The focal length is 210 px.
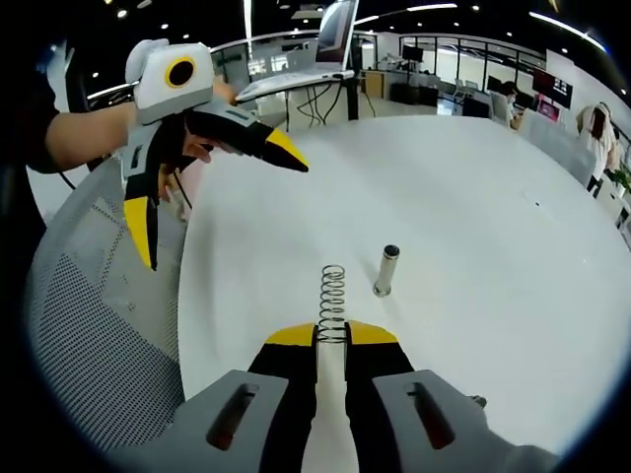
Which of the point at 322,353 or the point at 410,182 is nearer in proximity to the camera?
the point at 322,353

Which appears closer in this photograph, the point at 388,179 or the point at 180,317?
the point at 180,317

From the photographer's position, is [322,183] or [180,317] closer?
[180,317]

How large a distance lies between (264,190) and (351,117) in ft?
1.576

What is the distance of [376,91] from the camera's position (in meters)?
3.954

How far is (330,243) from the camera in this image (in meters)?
0.225

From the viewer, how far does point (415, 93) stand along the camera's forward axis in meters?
3.623

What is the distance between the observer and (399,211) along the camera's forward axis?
25.1 centimetres

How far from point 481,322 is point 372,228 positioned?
0.159 meters

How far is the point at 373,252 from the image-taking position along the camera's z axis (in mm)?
211

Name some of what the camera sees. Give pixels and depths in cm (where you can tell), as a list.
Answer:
- spring (332, 297)
- pin (385, 271): 15.3 cm

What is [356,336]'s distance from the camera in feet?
0.294

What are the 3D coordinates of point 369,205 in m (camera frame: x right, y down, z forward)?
(0.058, -0.036, 0.264)

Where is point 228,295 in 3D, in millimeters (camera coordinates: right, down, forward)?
(-97, 62, 189)

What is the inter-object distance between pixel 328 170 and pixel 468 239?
0.774ft

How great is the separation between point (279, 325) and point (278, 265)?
65 millimetres

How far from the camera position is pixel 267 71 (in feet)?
11.790

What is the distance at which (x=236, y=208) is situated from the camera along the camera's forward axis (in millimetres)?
286
